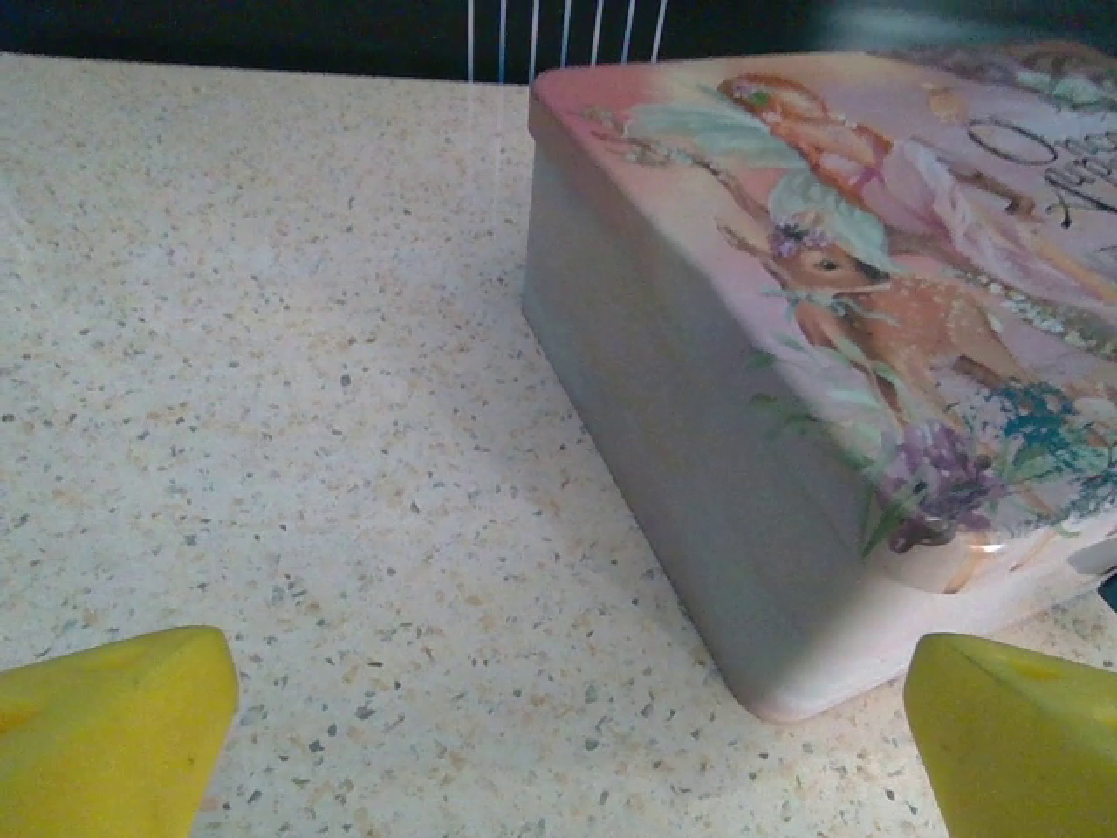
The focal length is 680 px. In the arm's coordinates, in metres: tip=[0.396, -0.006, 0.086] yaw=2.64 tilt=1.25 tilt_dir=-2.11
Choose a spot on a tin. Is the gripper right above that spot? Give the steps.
Tin: at (822, 350)
Where the gripper would land: (529, 815)
Error right in the image ≈ 0.046 m
Error up in the image ≈ 0.057 m
Image right, in the arm's axes = (cos(yaw), sin(yaw)) = (cos(2.64), sin(2.64)) = (-0.877, 0.481)
Image up, in the arm's axes = (-sin(yaw), cos(yaw)) = (-0.481, -0.877)
Move = error right * image right + error up * image up = 0.046 * (-0.877, 0.481) + 0.057 * (-0.481, -0.877) = (-0.068, -0.028) m
Goal = tip + move = (0.396, -0.006) + (-0.068, -0.028) = (0.328, -0.034) m
Length of the move = sqrt((-0.068)^2 + (-0.028)^2) = 0.074 m
Lined up (within 0.02 m)? 0.074 >= 0.02, so no
